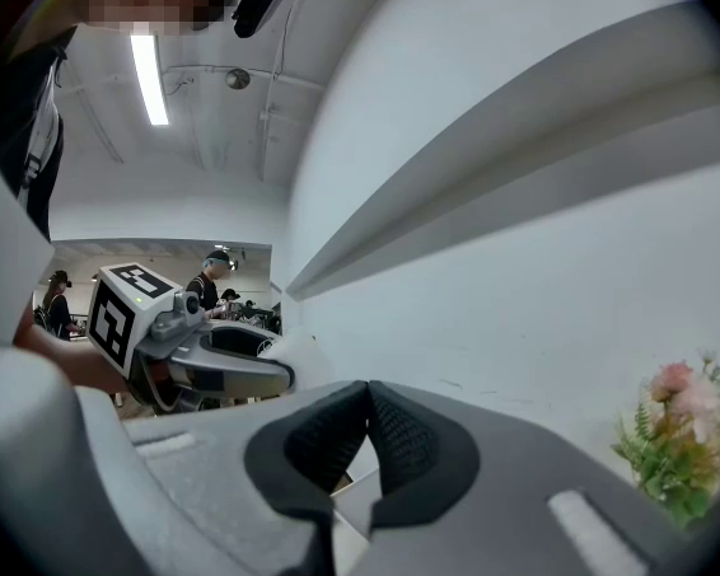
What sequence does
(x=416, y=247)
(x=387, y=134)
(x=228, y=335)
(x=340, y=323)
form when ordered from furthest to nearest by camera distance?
(x=340, y=323), (x=416, y=247), (x=387, y=134), (x=228, y=335)

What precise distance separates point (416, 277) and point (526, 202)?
0.357 meters

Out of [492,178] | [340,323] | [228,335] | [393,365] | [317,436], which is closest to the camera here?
[317,436]

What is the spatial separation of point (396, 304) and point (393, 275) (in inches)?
4.20

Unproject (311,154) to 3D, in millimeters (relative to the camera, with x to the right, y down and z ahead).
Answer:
(-429, -1147, 1432)

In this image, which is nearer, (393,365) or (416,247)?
(416,247)

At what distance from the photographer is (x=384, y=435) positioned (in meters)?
0.082

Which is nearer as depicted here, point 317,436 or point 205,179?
point 317,436

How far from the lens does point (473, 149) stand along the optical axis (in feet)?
1.016

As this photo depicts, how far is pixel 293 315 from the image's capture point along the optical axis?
2574mm

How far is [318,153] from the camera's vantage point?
117.3cm

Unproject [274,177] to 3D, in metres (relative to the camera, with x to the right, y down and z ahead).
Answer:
(-1.346, -1.716, 2.612)

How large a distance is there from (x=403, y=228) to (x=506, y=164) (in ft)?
1.218

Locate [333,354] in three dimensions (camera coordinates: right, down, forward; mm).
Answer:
(-173, 436, 1223)

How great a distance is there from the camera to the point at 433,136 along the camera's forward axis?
295 millimetres

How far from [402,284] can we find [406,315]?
0.108 m

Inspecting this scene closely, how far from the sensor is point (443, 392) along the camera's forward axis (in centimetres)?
45.8

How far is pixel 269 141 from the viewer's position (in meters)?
1.934

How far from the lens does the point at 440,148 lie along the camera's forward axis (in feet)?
1.045

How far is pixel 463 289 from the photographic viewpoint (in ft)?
1.413

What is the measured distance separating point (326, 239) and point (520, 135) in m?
0.771

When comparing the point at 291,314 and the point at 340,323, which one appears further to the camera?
the point at 291,314

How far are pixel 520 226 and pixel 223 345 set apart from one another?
520mm
